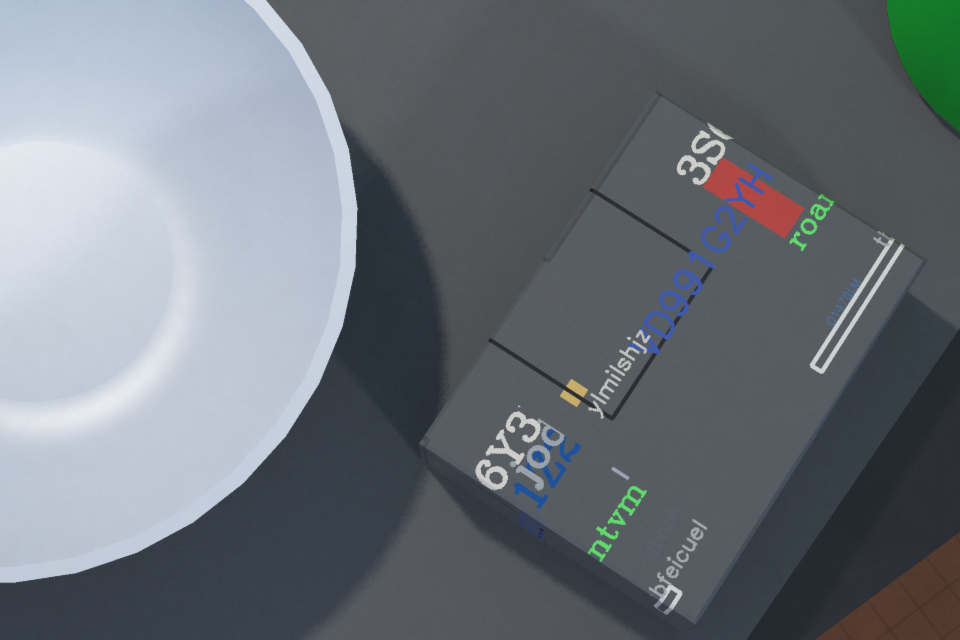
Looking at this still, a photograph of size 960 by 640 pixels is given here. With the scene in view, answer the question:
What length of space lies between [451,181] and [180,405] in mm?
76

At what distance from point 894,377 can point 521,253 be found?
0.273 ft

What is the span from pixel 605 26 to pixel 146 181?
0.345 ft

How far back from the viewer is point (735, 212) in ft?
1.471

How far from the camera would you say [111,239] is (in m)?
0.470

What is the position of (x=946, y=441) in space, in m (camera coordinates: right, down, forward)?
(0.098, 0.026, 0.466)

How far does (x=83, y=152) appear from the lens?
18.67 inches

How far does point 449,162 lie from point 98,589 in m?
0.117

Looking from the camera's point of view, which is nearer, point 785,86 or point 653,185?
point 653,185

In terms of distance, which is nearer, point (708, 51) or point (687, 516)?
point (687, 516)

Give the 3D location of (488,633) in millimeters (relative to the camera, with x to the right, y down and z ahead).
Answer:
(2, 65, 457)

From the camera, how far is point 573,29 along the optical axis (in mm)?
484

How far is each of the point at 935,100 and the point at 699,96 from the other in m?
0.050

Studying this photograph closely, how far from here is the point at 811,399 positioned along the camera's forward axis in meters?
0.441

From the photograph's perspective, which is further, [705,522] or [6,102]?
[6,102]

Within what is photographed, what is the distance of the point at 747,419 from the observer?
440 millimetres

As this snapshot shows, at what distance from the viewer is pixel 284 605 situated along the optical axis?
0.458 meters

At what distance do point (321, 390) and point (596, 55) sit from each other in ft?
0.311

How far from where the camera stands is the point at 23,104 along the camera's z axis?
476mm

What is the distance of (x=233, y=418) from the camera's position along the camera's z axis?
17.56 inches

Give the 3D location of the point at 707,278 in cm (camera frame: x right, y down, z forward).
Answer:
(4.6, -0.8, 44.6)
